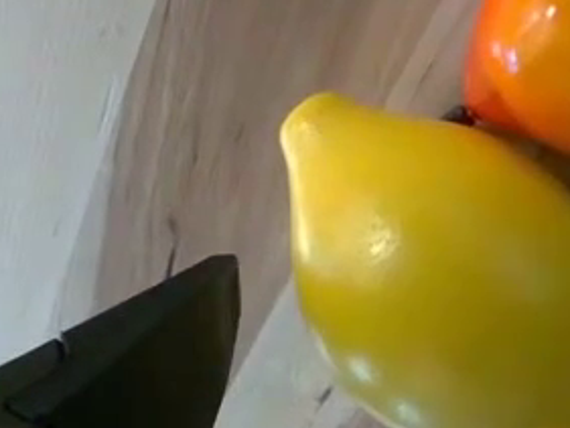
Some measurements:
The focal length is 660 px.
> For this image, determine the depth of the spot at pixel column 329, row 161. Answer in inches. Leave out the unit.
3.6
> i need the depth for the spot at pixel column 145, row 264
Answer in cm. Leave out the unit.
14.8
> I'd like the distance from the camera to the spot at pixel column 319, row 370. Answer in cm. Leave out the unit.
14.3
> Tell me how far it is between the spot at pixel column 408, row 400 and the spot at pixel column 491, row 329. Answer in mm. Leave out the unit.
16
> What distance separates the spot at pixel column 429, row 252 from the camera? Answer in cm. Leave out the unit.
8.2
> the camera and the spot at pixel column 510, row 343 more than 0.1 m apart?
No.
